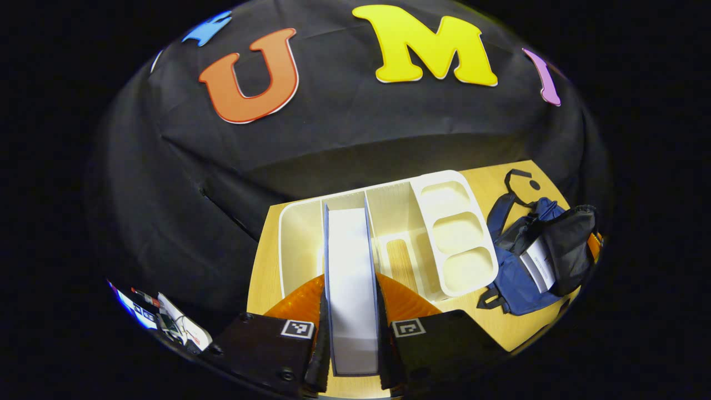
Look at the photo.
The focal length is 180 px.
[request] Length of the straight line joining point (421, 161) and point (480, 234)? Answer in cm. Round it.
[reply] About 33 centimetres.
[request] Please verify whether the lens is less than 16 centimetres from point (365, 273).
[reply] Yep.
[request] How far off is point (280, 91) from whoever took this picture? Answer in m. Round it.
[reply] I'd estimate 0.32 metres.
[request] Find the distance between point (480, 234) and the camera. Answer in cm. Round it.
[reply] It's 23 centimetres away.
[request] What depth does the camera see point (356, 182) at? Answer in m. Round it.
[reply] It's about 0.56 metres away.
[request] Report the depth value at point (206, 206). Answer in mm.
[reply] About 522 millimetres from the camera.
